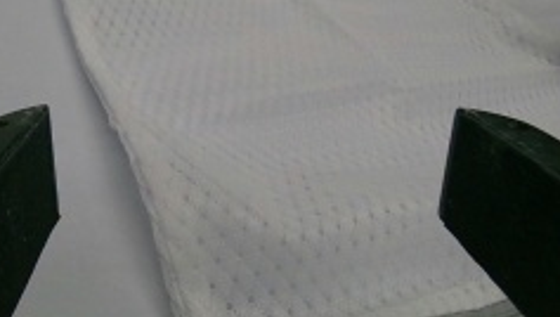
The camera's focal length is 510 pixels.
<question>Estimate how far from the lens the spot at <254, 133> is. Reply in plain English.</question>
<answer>The spot at <254, 133> sits 21.9 cm from the camera.</answer>
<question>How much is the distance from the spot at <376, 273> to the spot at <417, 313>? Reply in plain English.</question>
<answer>distance from the spot at <376, 273> to the spot at <417, 313> is roughly 1.8 cm</answer>
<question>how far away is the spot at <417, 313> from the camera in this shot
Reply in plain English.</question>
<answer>From the lens, the spot at <417, 313> is about 18.3 cm away.</answer>
